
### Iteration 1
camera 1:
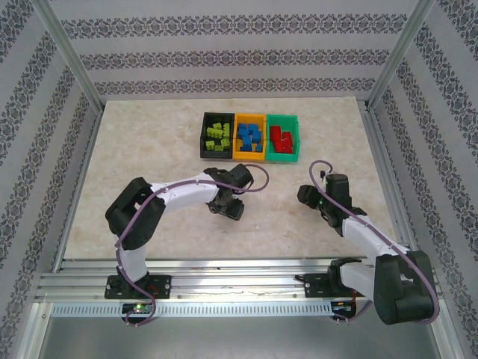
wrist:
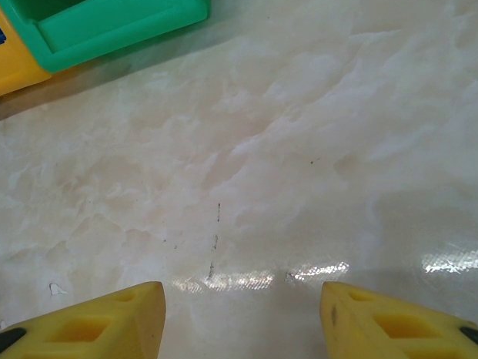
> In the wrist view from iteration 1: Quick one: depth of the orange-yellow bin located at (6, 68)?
0.209 metres
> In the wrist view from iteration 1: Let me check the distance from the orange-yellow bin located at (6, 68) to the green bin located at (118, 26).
0.098 metres

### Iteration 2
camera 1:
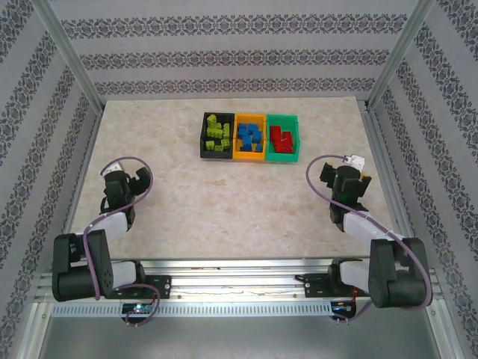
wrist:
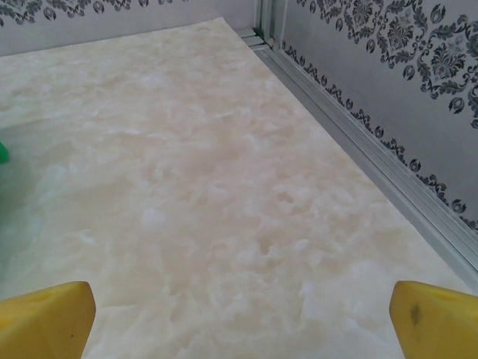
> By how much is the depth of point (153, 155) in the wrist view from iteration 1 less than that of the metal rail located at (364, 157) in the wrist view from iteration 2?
0.122 metres
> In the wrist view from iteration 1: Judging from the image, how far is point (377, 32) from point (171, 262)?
0.158 metres
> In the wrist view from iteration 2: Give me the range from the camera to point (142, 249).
0.221 metres
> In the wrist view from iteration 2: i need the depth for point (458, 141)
0.268 metres
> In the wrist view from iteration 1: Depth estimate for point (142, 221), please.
0.177 metres
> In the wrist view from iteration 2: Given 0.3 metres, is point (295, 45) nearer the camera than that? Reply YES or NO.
NO
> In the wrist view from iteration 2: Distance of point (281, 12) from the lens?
0.469 metres
